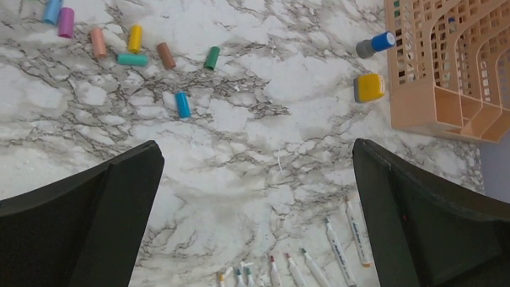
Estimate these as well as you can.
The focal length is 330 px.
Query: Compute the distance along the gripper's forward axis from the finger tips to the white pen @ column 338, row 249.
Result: Depth-wise, along the approach, the white pen @ column 338, row 249 lies in front of the fingers by 6 centimetres.
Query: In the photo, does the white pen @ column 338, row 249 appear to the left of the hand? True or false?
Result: False.
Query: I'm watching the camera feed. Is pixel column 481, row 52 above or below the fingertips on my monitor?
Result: Pixel column 481, row 52 appears above the fingertips in the photo.
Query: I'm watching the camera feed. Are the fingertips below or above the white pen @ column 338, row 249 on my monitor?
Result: In the photo, the fingertips are above the white pen @ column 338, row 249.
